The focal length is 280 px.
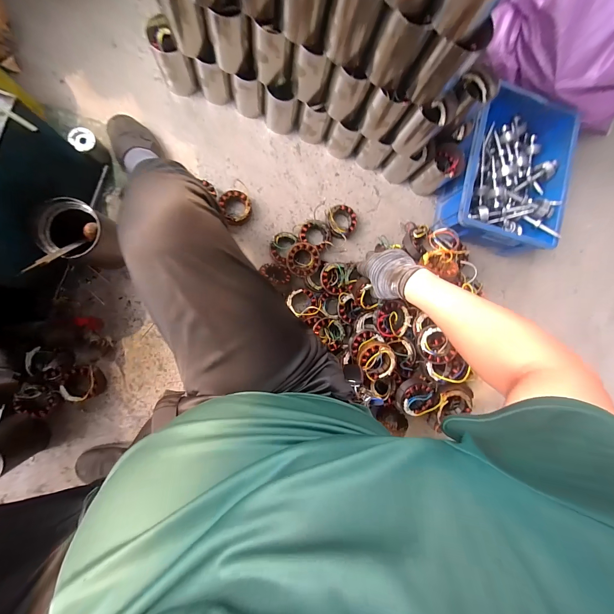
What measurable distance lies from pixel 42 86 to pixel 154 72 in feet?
0.862

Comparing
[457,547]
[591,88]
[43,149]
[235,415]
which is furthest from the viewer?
[591,88]

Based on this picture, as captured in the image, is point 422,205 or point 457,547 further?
point 422,205

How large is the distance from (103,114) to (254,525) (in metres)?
0.951

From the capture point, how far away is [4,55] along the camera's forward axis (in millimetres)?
661

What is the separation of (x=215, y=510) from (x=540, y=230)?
38.26 inches

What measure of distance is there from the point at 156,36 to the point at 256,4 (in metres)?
0.285

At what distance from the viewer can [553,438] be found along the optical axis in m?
0.228

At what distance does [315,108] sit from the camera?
2.286 ft

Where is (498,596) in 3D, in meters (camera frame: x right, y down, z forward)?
(0.089, 0.135, 0.132)

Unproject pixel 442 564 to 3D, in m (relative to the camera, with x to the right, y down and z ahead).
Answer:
(0.070, 0.133, 0.147)

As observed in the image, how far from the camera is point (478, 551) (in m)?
0.148

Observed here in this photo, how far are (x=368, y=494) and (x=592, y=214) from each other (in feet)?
5.559

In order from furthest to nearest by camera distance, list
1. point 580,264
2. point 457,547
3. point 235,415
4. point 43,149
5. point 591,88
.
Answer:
point 580,264 > point 591,88 > point 43,149 > point 235,415 > point 457,547

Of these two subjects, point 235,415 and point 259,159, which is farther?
point 259,159

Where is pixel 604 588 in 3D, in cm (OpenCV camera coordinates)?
(13.0, 12.3, 12.4)

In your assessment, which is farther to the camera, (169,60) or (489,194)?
(489,194)

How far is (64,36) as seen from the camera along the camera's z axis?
712 millimetres

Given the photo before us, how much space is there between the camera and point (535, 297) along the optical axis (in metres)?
0.978

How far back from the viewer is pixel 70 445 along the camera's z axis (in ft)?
2.338

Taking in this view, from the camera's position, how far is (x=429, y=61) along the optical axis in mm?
520

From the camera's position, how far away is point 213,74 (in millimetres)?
686

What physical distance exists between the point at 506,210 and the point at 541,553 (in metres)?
0.873
